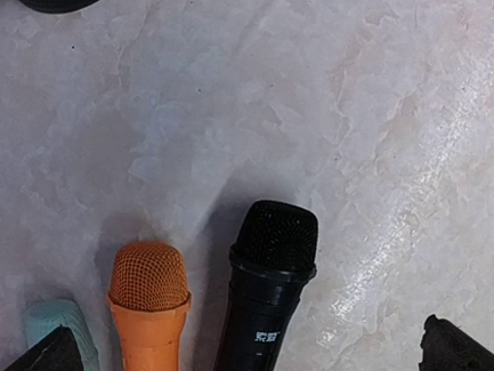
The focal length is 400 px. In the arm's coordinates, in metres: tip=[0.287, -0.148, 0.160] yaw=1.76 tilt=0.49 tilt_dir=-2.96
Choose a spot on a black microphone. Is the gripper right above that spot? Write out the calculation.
Black microphone: pixel (274, 250)
Spot straight below the gripper: (248, 255)
Gap right in the image ≈ 0.014 m
Gap up in the image ≈ 0.003 m
Image right, in the arm's axes = (cos(yaw), sin(yaw)) = (cos(1.76), sin(1.76)) = (-0.188, 0.982)
Image up, in the arm's axes = (-sin(yaw), cos(yaw)) = (-0.982, -0.188)
Move = gap right × image right + gap up × image up = 0.014 × (-0.188, 0.982) + 0.003 × (-0.982, -0.188) = (-0.006, 0.013) m
Target = tip + move = (0.287, -0.148) + (-0.006, 0.013) = (0.281, -0.135) m
Distance to move = √((-0.006)² + 0.013²) = 0.014 m
Lined up (within 0.02 m)? 0.014 < 0.02, so yes
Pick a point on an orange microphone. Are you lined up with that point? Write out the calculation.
Orange microphone: pixel (150, 296)
Spot straight below the gripper: (248, 255)
Gap right in the image ≈ -0.053 m
Gap up in the image ≈ -0.021 m
Image right, in the arm's axes = (cos(yaw), sin(yaw)) = (cos(1.76), sin(1.76)) = (-0.188, 0.982)
Image up, in the arm's axes = (-sin(yaw), cos(yaw)) = (-0.982, -0.188)
Move = gap right × image right + gap up × image up = -0.053 × (-0.188, 0.982) + (-0.021) × (-0.982, -0.188) = (0.031, -0.048) m
Target = tip + move = (0.287, -0.148) + (0.031, -0.048) = (0.318, -0.196) m
Distance to move = √(0.031² + (-0.048)²) = 0.057 m
Lined up (within 0.02 m)? 0.057 ≥ 0.02, so no
